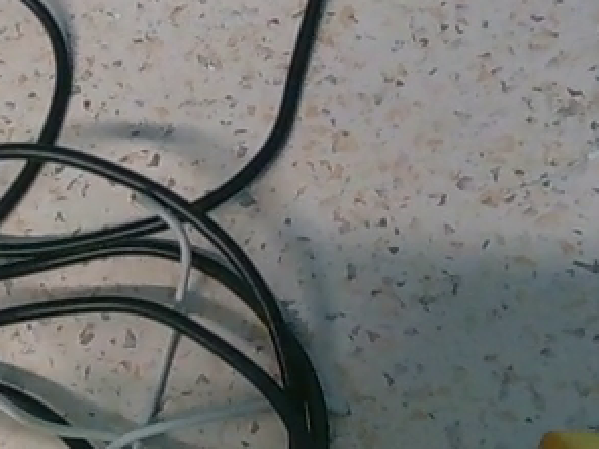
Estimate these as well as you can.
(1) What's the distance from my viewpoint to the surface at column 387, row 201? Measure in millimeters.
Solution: 154 millimeters
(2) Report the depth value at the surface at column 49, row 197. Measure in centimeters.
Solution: 17.4 centimeters
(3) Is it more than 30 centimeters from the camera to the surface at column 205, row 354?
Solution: no
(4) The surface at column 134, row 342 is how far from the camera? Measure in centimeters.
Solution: 15.8 centimeters
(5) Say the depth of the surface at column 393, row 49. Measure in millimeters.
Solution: 164 millimeters
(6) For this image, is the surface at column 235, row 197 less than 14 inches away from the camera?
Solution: yes
